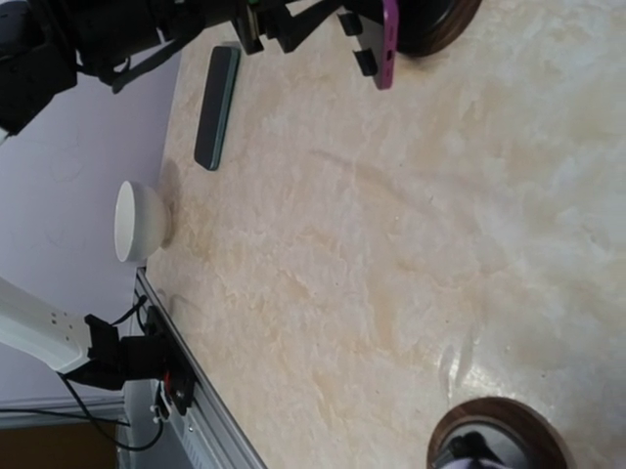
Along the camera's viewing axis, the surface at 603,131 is 21.2 centimeters out.
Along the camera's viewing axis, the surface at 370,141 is 35.4 centimeters out.
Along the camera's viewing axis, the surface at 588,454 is 20.8 centimeters out.
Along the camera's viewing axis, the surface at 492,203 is 26.5 centimeters out.
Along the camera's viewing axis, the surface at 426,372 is 29.9 centimeters out.
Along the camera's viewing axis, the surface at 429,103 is 30.7 centimeters out.
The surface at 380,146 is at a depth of 34.5 centimeters.
